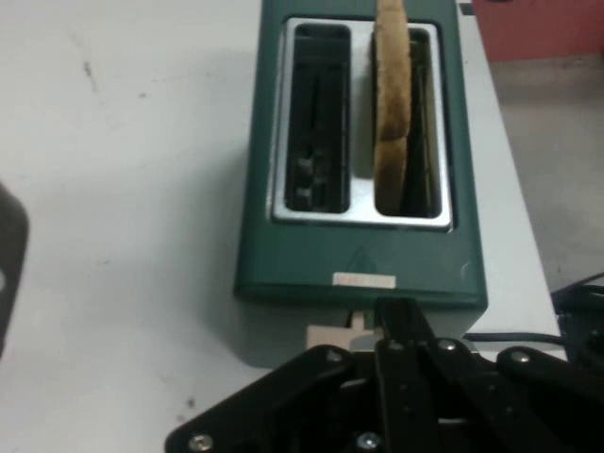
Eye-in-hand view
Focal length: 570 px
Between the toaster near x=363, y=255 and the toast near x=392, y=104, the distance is 8cm.
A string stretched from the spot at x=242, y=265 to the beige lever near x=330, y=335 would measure 6cm.
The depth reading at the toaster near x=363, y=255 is 29cm.
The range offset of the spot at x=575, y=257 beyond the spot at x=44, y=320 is 71cm.
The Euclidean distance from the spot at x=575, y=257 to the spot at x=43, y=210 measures 101cm.
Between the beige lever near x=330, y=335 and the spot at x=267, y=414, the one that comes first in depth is the spot at x=267, y=414.
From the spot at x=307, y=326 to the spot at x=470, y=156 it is 13cm.
